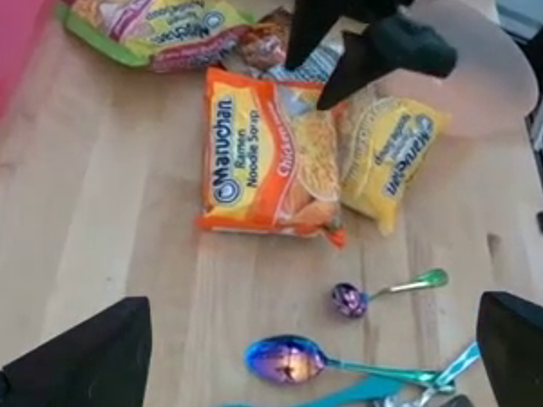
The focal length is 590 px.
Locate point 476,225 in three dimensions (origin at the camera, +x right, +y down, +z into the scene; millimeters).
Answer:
(200, 21, 576)

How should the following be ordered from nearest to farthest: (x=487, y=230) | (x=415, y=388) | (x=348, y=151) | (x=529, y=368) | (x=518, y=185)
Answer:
(x=529, y=368) < (x=415, y=388) < (x=348, y=151) < (x=487, y=230) < (x=518, y=185)

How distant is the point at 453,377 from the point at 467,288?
0.09 m

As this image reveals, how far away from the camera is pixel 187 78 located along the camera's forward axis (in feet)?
1.73

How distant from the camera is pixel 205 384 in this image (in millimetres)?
389

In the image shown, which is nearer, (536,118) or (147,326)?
(147,326)

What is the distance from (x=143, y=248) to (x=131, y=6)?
210mm

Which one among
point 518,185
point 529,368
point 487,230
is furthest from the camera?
point 518,185

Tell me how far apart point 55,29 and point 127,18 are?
7.0cm

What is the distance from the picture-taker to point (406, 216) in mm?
544

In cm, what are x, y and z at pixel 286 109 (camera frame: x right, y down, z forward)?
(1.2, -7.7, 48.4)

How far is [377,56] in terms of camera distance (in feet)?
1.33

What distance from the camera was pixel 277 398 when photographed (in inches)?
15.88

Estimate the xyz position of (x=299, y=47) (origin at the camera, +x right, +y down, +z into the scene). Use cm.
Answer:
(2.3, -12.6, 47.9)

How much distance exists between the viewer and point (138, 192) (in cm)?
44.7

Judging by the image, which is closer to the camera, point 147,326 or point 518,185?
point 147,326

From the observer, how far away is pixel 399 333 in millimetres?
472

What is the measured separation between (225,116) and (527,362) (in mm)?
401

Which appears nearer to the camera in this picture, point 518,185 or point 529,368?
point 529,368

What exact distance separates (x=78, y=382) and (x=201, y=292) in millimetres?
354

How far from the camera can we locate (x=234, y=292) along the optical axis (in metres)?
0.43

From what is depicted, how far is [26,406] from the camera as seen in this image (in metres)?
0.06

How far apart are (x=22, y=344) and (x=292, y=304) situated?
0.633 ft
